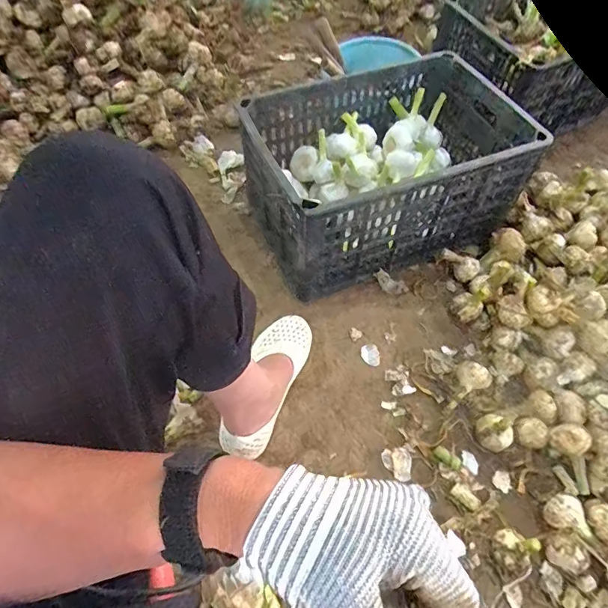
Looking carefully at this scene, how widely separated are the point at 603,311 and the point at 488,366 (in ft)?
0.61

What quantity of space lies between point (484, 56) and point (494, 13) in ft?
0.76

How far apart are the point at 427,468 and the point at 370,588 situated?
466mm

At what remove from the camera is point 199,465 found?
23.3 centimetres

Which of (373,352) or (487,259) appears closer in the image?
(373,352)

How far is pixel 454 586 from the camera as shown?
0.629 feet

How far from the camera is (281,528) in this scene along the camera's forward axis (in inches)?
8.19

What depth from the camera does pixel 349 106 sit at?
0.79 m

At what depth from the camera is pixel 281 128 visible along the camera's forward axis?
0.77 metres

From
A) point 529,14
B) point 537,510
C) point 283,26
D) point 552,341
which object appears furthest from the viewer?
point 283,26

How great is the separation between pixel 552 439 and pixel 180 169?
83.2cm

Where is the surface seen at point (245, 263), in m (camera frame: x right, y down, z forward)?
(-0.111, -0.077, 0.801)

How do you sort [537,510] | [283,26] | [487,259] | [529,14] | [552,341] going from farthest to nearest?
[283,26]
[529,14]
[487,259]
[552,341]
[537,510]

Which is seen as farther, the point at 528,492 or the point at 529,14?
the point at 529,14

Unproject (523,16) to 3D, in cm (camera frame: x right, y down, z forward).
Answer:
(49.7, -65.1, 95.9)

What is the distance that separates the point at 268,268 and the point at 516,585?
1.957 ft

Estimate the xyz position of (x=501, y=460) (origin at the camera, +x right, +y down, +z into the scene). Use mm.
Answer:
(292, 231, 627)

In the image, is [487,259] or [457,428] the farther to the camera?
[487,259]

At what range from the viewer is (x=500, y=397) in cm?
68.0

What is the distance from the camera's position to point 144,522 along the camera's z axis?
223 millimetres

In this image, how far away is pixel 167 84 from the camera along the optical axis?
0.99 m

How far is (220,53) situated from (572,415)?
115.5 centimetres

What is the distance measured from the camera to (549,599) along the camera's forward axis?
536 mm
